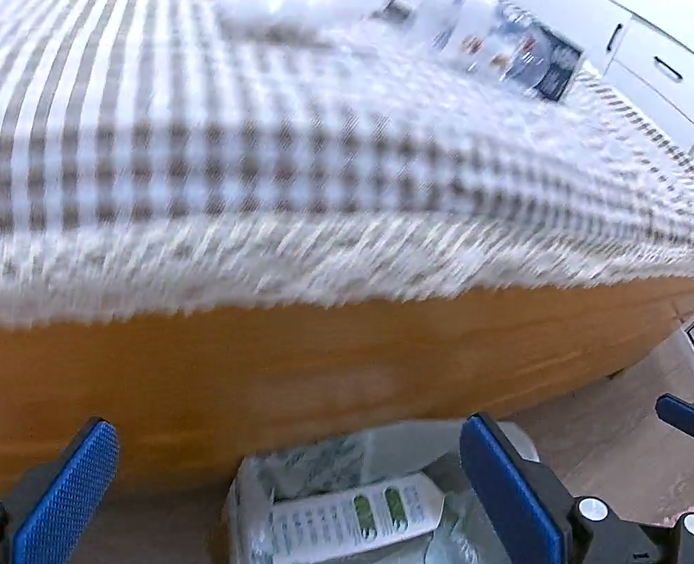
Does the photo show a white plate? no
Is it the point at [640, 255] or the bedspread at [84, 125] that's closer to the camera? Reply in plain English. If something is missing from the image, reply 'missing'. Between the point at [640, 255] and the bedspread at [84, 125], the lens is nearest to the bedspread at [84, 125].
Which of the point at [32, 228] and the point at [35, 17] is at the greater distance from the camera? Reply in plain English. Between the point at [32, 228] and the point at [35, 17], the greater distance from the camera belongs to the point at [35, 17].
